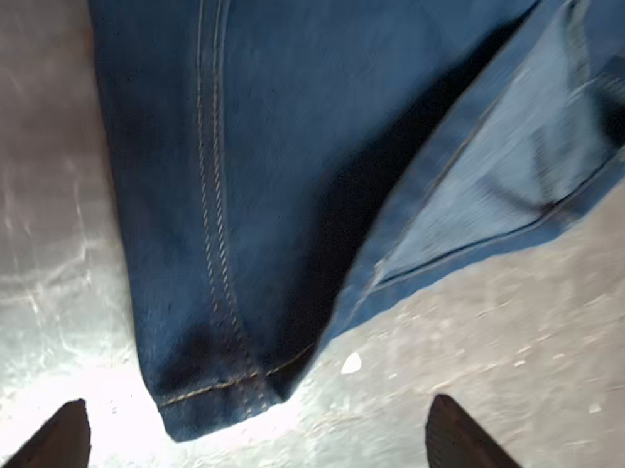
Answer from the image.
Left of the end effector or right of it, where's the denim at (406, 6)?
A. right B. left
A

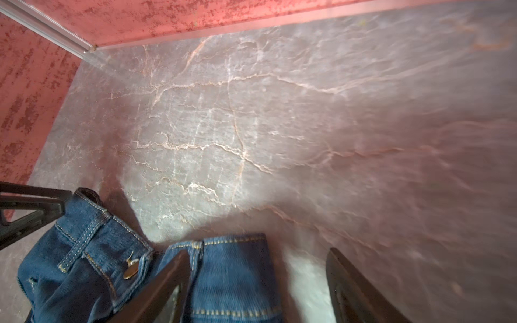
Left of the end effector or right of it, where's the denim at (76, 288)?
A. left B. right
A

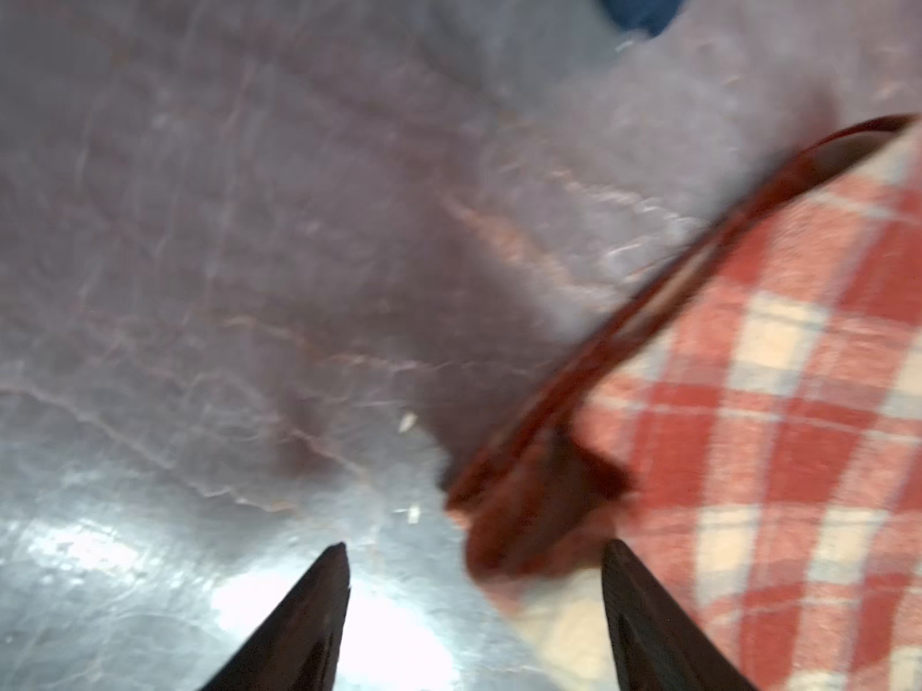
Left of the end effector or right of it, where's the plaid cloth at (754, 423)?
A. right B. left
A

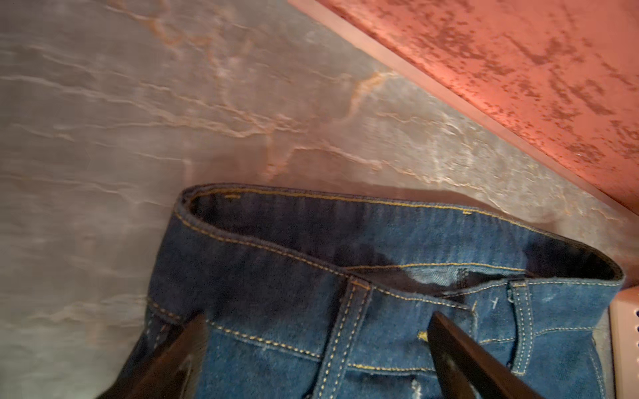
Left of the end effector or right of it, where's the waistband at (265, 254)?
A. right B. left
B

